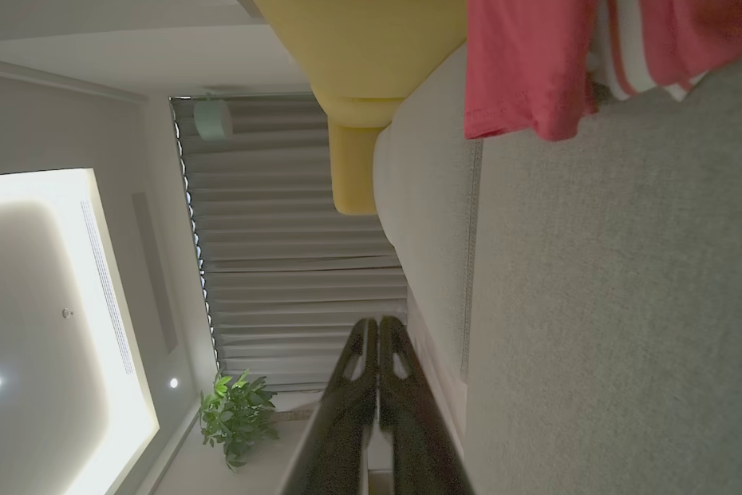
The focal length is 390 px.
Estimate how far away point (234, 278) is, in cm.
384.4
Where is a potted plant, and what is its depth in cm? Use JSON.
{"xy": [234, 415], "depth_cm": 334.4}
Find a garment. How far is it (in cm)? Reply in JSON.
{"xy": [541, 52], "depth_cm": 14.2}
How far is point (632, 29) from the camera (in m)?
0.122
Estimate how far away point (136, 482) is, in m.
3.028
